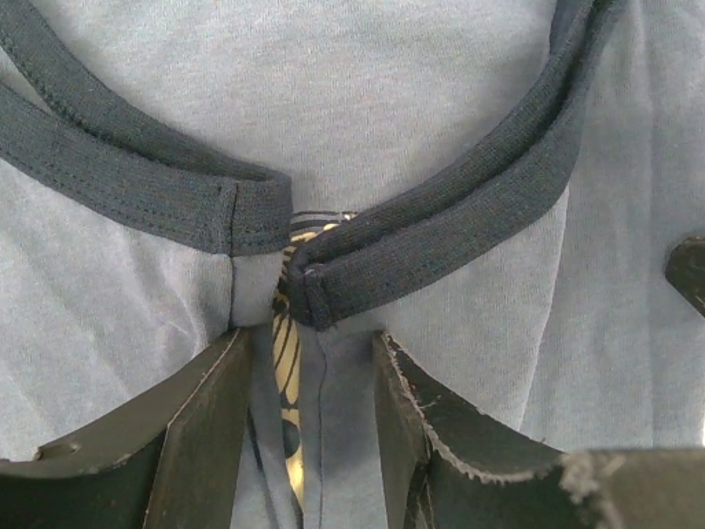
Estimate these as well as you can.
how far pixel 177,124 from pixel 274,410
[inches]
Approx. 3.2 in.
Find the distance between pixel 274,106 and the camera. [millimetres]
Approx. 141 mm.
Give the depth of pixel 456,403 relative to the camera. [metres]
Approx. 0.094 m.
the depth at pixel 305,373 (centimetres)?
Approx. 14.9 cm.
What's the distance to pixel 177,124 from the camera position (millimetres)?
Approx. 140 mm.
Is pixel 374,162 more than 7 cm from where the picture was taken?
Yes.
